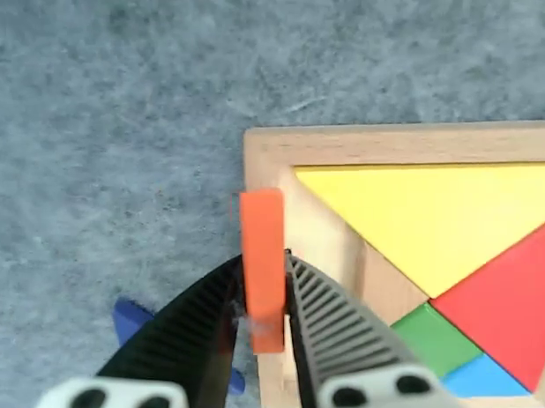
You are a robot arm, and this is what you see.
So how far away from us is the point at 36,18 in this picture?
4.4 in
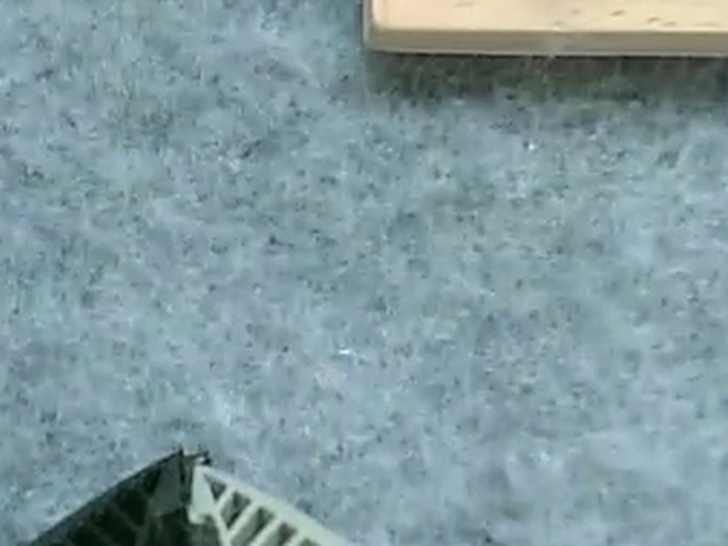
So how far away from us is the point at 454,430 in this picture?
5.3 in
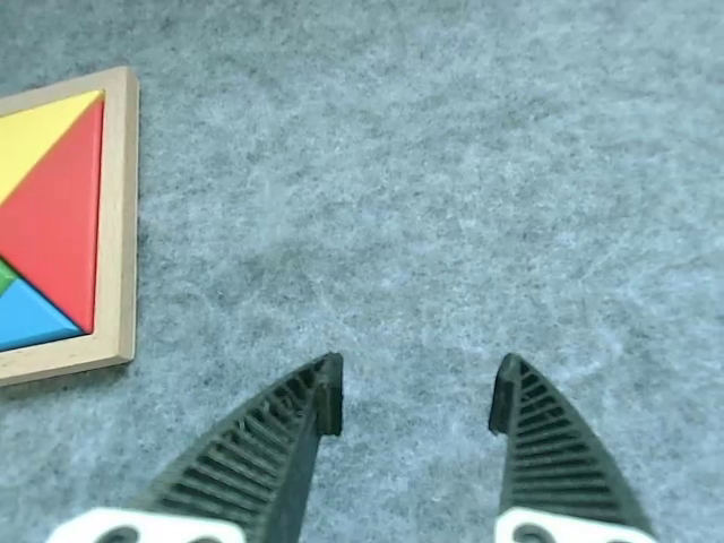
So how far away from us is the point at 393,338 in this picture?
6.2 in
